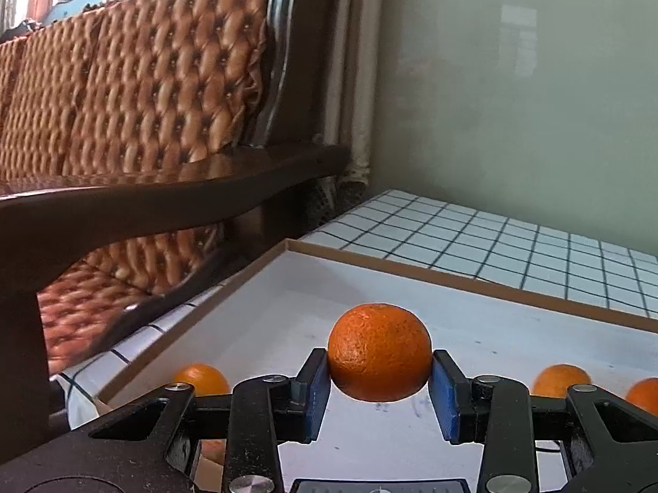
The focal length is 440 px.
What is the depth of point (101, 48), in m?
0.673
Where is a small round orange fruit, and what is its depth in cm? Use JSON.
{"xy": [379, 345], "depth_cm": 13.3}
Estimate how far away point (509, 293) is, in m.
0.309
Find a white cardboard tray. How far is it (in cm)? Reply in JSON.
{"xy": [278, 311], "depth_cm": 32.2}
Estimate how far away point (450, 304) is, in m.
0.322
